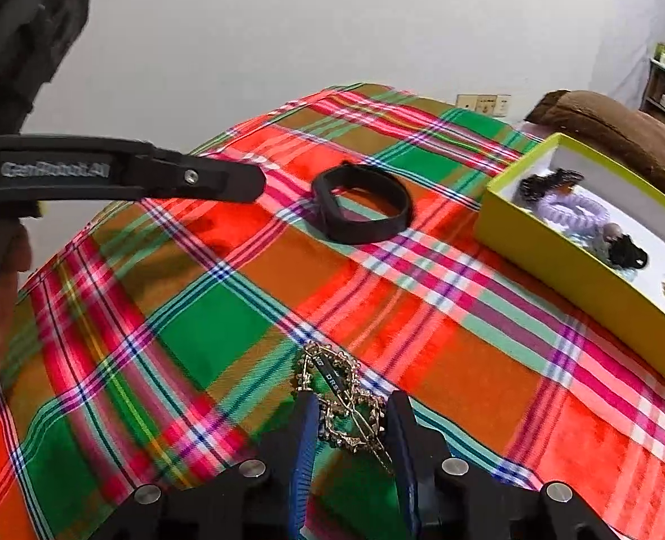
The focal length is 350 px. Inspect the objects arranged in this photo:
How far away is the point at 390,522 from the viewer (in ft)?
0.300

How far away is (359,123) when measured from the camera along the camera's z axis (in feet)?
0.963

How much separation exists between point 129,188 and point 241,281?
0.088 m

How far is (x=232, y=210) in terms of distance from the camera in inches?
8.28

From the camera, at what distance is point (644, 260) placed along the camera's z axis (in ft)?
0.476

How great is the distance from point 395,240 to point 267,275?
0.231ft

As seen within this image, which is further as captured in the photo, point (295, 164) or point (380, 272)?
point (295, 164)

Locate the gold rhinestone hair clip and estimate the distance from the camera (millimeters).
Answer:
(342, 408), 121 millimeters

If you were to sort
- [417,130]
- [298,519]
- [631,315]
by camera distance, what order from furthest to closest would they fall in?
1. [417,130]
2. [631,315]
3. [298,519]

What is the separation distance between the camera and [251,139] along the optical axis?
0.282 m

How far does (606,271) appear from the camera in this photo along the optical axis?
0.398ft

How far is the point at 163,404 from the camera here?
127 mm

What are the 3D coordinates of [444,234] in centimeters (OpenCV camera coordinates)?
(6.2, -2.1, 18.7)

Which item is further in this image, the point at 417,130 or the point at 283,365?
the point at 417,130

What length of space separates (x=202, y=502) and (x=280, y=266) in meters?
0.128

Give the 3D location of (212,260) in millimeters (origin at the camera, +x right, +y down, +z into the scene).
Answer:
(-66, -6, 182)

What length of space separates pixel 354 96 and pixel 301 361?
0.308 metres

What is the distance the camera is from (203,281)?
17.3 centimetres
